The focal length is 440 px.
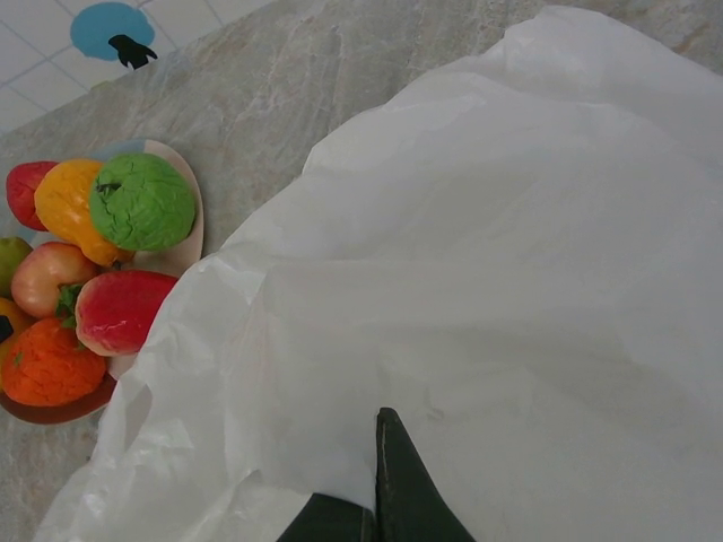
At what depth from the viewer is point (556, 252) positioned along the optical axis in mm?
217

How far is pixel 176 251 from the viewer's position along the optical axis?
0.341 m

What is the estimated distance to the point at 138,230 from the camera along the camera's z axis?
11.87 inches

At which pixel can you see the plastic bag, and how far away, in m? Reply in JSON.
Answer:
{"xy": [508, 260], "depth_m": 0.224}

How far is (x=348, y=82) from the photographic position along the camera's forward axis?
1.116ft

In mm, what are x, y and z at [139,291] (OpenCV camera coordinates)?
(-151, 14, 294)

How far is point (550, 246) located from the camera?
218 mm

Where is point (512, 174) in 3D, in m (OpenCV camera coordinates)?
(0.077, -0.051, 0.230)

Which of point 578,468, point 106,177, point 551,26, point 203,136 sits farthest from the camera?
point 203,136

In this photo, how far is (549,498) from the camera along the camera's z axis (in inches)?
7.60

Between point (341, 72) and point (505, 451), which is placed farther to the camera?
point (341, 72)

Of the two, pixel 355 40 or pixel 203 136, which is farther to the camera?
pixel 203 136

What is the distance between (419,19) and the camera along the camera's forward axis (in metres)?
0.334

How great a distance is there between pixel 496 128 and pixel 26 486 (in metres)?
0.414

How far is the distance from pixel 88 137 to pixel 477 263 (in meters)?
0.437

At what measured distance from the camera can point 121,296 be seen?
29.0 centimetres

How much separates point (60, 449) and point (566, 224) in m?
0.382
